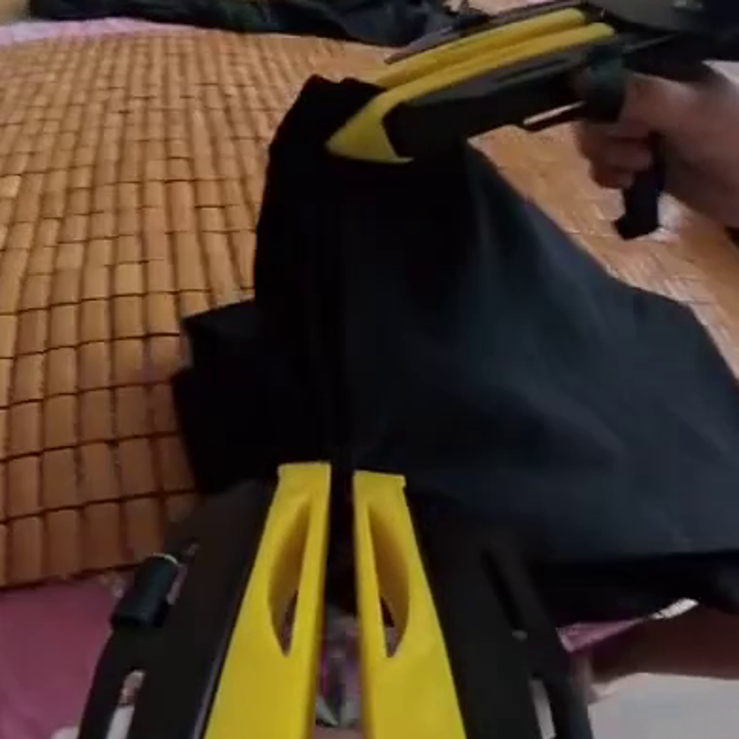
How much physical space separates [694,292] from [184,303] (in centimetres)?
69.2

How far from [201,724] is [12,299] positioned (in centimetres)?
45.4

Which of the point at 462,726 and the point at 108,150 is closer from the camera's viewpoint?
the point at 462,726

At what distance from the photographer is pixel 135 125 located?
607mm

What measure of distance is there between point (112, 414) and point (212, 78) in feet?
2.00

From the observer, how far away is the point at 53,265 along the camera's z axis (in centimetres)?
43.5

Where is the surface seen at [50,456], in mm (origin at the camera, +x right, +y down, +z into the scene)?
(-221, 53, 324)

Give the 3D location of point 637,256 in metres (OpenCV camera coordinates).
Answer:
(0.386, -0.174, 0.716)

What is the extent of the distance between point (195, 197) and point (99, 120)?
0.23 metres

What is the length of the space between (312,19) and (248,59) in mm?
262

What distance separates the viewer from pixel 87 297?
1.359ft

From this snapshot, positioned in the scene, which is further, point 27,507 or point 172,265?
point 172,265

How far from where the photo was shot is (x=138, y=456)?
341mm

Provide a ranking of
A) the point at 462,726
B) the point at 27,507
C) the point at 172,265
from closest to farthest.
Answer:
the point at 462,726
the point at 27,507
the point at 172,265

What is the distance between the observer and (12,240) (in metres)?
0.44

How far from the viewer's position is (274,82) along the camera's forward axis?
0.77 m

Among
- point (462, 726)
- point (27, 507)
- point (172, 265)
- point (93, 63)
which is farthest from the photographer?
point (93, 63)

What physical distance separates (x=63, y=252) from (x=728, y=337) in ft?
2.68

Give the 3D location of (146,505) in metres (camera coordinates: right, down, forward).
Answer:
(-0.147, 0.085, 0.321)

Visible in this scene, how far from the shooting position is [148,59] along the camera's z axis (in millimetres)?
750

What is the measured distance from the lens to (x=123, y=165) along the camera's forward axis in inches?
21.52

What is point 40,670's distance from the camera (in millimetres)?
245
